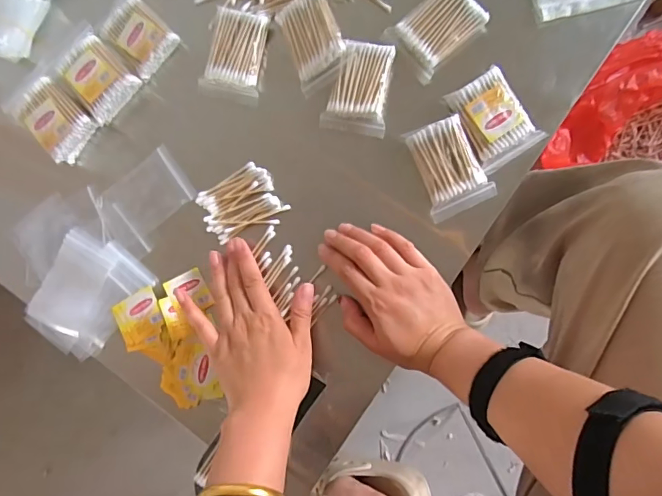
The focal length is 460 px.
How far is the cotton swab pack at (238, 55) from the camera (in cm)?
47.9
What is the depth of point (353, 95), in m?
0.453
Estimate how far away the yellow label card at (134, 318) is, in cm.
48.2
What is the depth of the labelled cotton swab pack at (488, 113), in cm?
44.8
